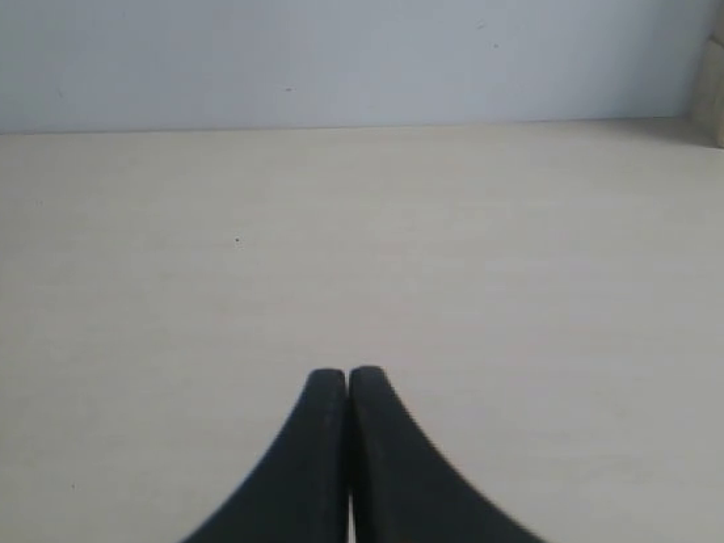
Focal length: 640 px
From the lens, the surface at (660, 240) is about 49 centimetres away.
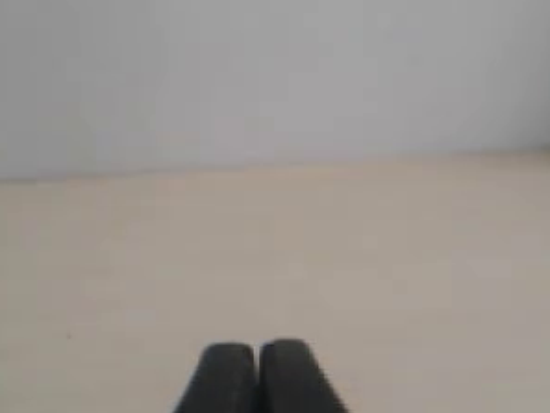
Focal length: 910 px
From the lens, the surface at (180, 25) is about 66 centimetres away.
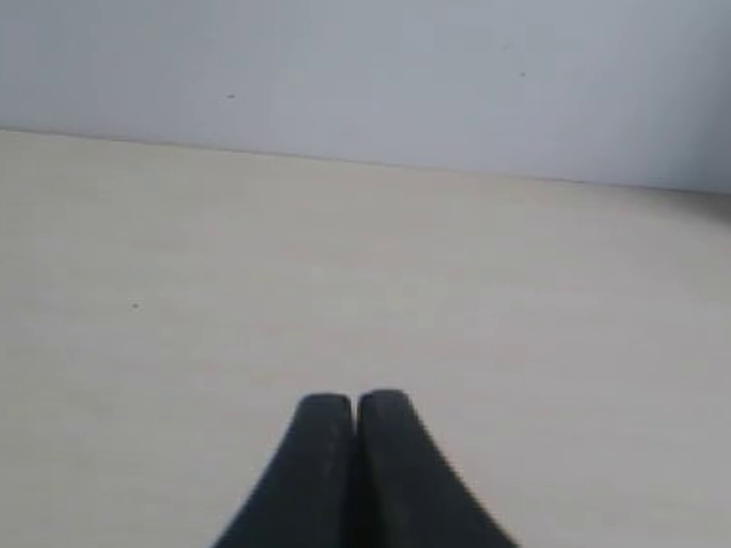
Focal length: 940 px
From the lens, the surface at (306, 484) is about 9 centimetres away.
